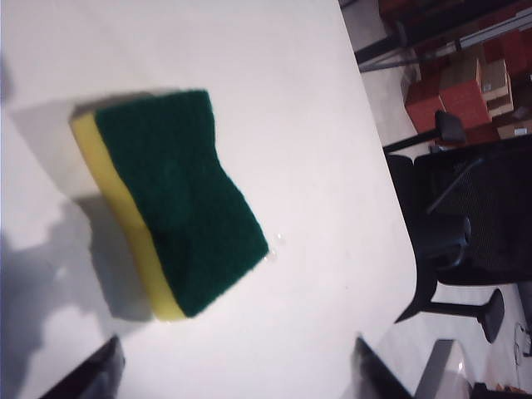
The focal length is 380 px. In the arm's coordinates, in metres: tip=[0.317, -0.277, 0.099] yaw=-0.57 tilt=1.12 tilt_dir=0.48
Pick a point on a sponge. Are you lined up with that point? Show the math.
Sponge: at (194, 236)
Going straight down, the gripper lands at: (74, 348)
Offset right in the image ≈ 0.035 m
Offset up in the image ≈ 0.053 m
Image right, in the arm's axes = (cos(yaw), sin(yaw)) = (cos(-0.57), sin(-0.57)) = (0.842, -0.540)
Image up, in the arm's axes = (-sin(yaw), cos(yaw)) = (0.540, 0.842)
Move = offset right · image right + offset up · image up = 0.035 · (0.842, -0.540) + 0.053 · (0.540, 0.842) = (0.058, 0.026) m
Goal = tip + move = (0.317, -0.277) + (0.058, 0.026) = (0.375, -0.251) m
Distance to move = √(0.058² + 0.026²) = 0.064 m
Lined up (within 0.02 m)? 0.064 ≥ 0.02, so no
